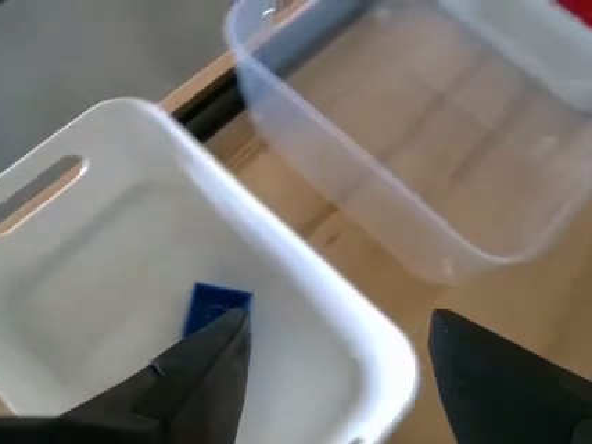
Operator: Exercise: find the lateral displacement from the fingertips to the blue block at (x=215, y=299).
[a] 2 inches to the left
[b] 2 inches to the right
Robot: a
